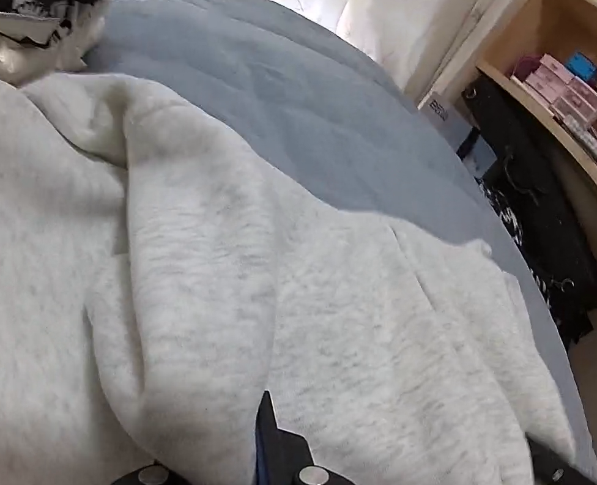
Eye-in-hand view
(1) What's the z-distance of the spot at (15, 318) from the camera?
A: 1.4 cm
B: 8.7 cm
C: 4.7 cm
D: 2.5 cm
Solution: B
(2) Which would the camera see as farther away: the spot at (90, 56) or the spot at (129, 128)?
A: the spot at (90, 56)
B: the spot at (129, 128)
Solution: A
(3) Estimate how far from the lens the blue bed at (288, 72) is.
A: 29.1 cm
B: 48.7 cm
Solution: B
(4) Where along the depth axis is the spot at (356, 18), counting from the camera?
A: 239.5 cm
B: 110.0 cm
Solution: B
(5) What's the z-distance of the spot at (386, 46) from the camera?
A: 109.8 cm
B: 35.9 cm
C: 62.8 cm
Solution: A
(6) Depth of the spot at (189, 169) from the viewer?
A: 12.4 cm
B: 19.3 cm
C: 30.1 cm
D: 7.9 cm
Solution: A
(7) Is the separation between the spot at (411, 198) and the camera under 19 cm?
A: No
B: Yes
Solution: A
